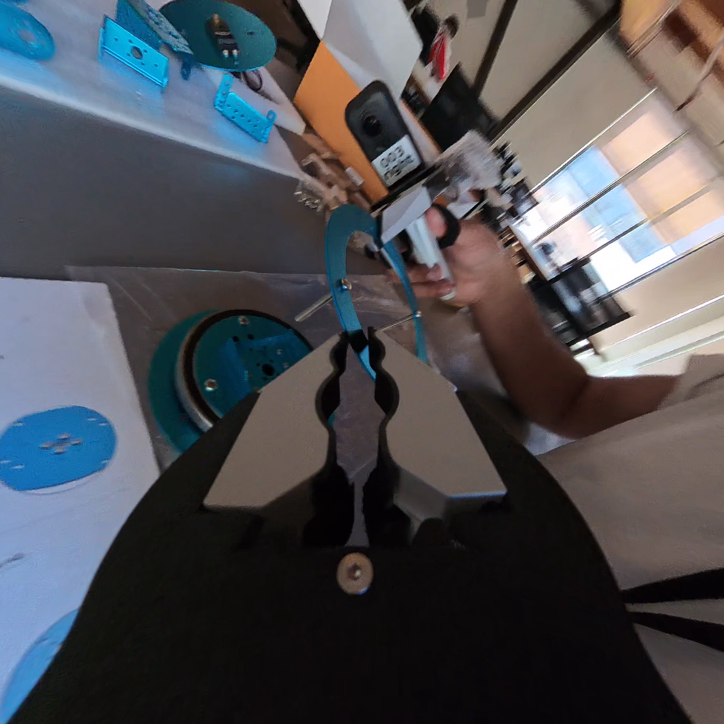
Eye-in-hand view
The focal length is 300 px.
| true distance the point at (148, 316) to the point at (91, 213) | 7.2 cm |
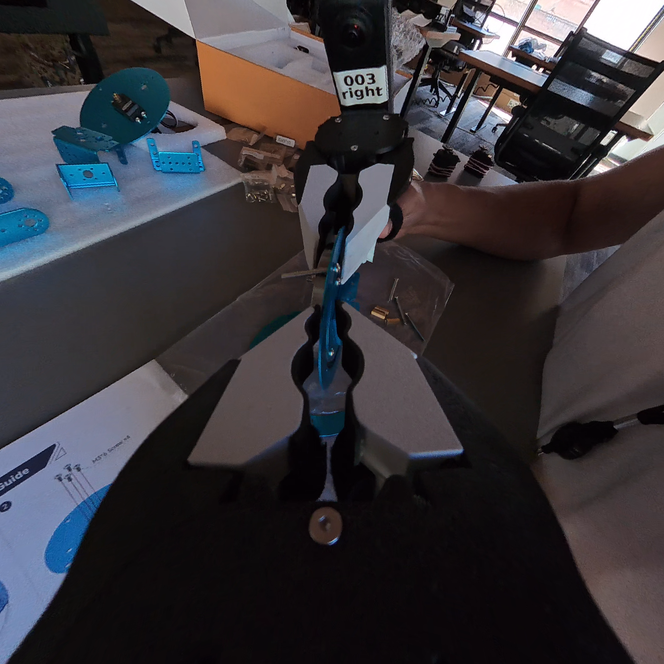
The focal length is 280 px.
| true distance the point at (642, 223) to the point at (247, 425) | 45.8 cm |
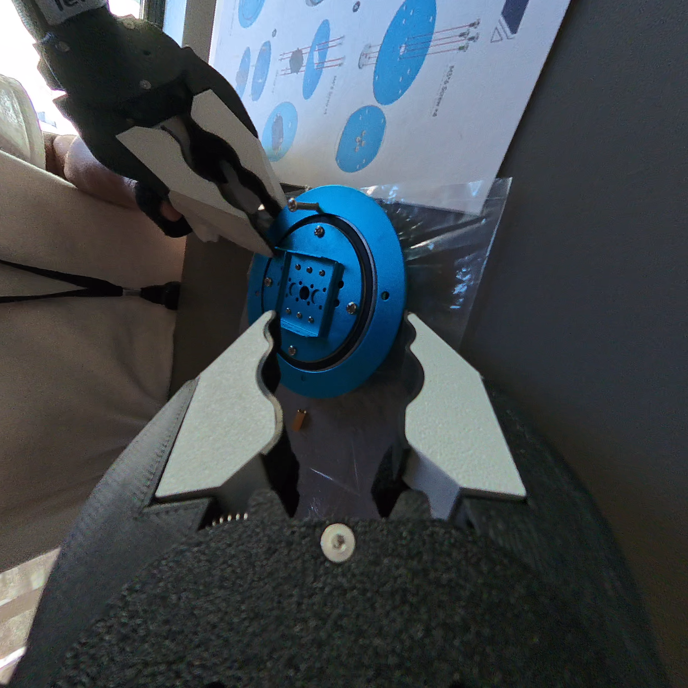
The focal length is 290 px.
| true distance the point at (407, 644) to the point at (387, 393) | 12.4 cm |
